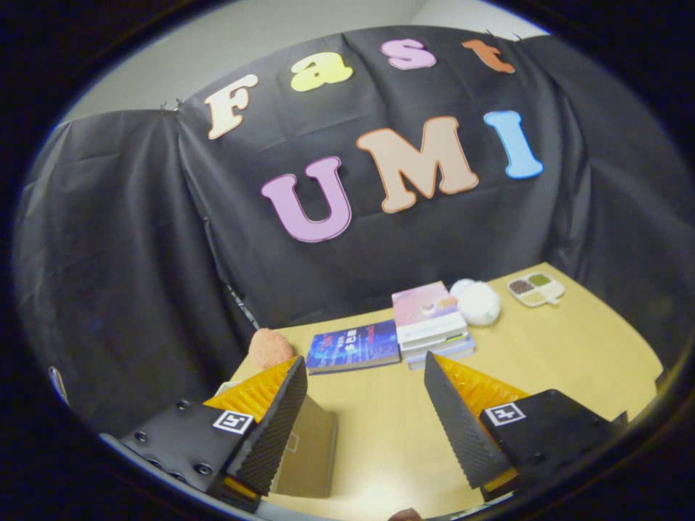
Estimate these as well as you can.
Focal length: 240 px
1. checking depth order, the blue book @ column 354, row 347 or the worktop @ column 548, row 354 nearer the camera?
the worktop
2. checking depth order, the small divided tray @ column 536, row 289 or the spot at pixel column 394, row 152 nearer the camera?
the small divided tray @ column 536, row 289
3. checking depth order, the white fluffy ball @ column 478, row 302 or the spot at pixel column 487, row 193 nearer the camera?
the white fluffy ball @ column 478, row 302
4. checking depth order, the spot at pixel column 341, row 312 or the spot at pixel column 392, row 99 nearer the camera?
the spot at pixel column 392, row 99
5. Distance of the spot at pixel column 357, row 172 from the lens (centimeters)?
around 79.0 cm
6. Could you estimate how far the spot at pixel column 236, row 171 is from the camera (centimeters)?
around 83.5 cm
